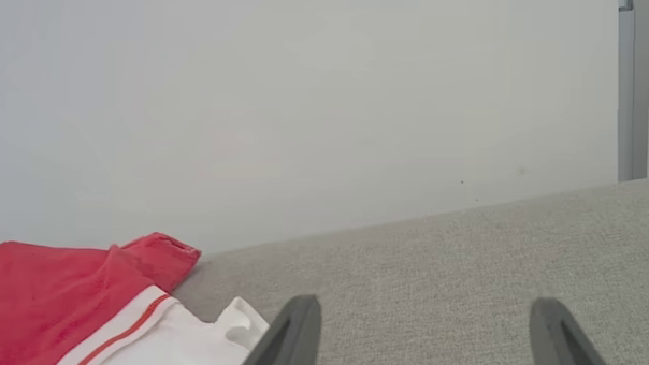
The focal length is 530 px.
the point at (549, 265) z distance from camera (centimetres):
28.6
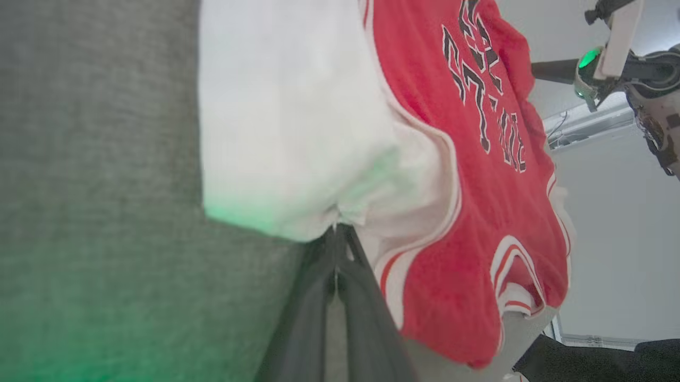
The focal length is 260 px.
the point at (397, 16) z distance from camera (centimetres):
14.4
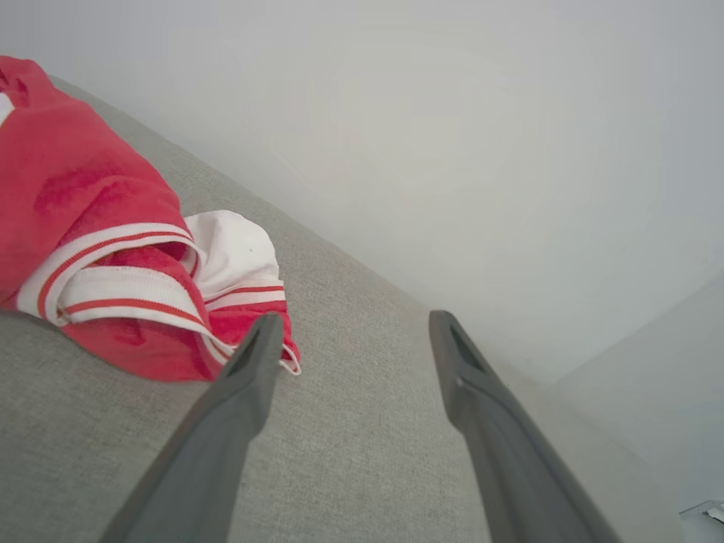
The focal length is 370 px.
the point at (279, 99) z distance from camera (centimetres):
48.3
